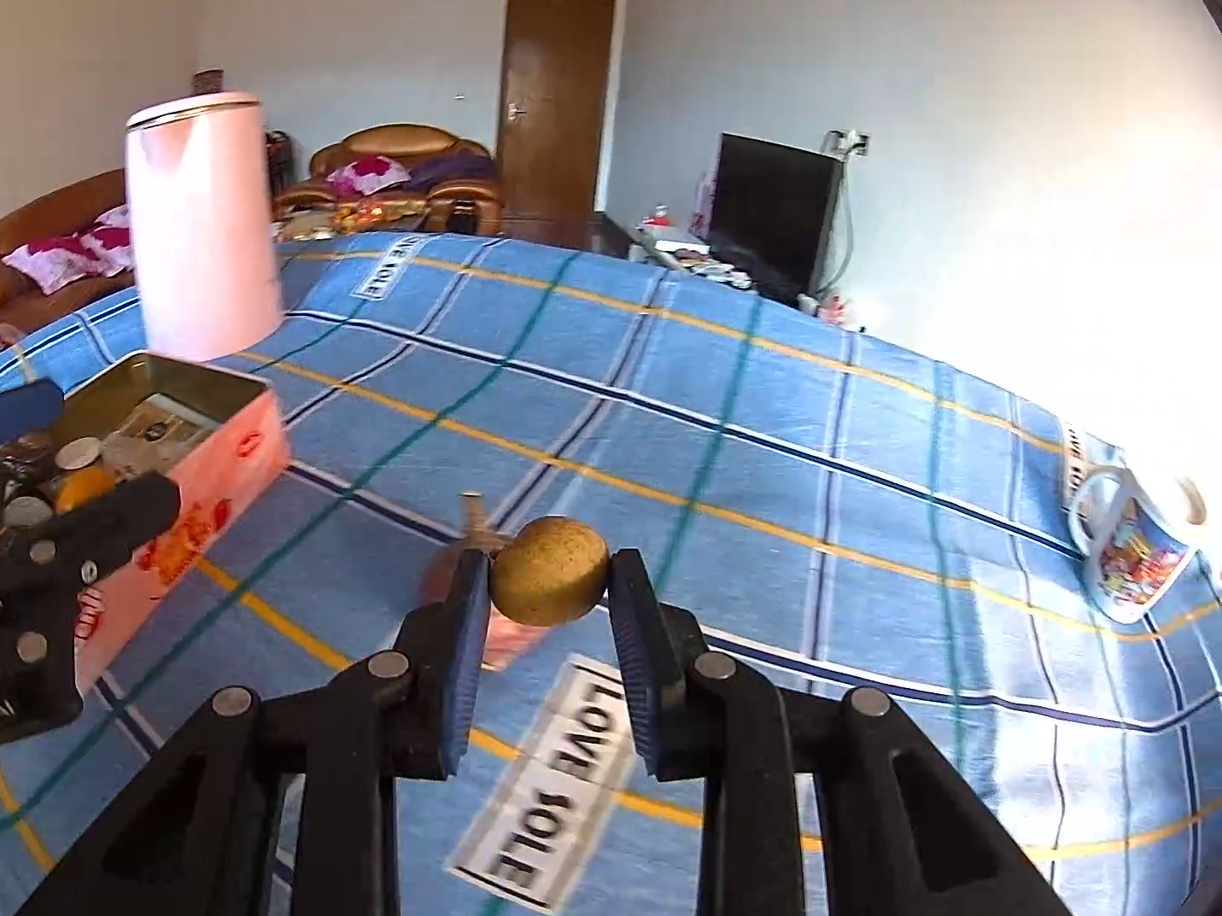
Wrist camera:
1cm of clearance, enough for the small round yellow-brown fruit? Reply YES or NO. NO
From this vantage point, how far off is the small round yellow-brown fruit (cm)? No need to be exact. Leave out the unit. 11
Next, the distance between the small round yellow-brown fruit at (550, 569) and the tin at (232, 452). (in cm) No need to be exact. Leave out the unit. 19
